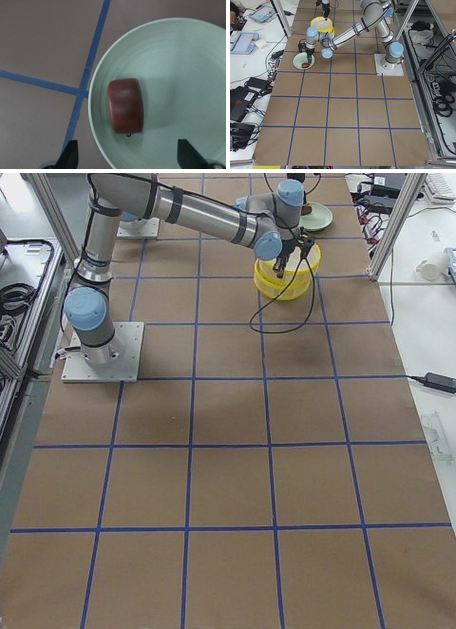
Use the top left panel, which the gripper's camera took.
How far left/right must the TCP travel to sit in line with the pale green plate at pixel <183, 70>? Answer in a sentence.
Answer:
The left-right offset of the pale green plate at pixel <183, 70> with respect to the end effector is 74 millimetres right.
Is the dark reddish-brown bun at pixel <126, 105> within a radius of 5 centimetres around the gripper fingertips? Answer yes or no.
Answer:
yes
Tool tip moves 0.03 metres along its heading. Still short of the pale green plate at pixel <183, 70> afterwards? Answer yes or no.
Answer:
yes
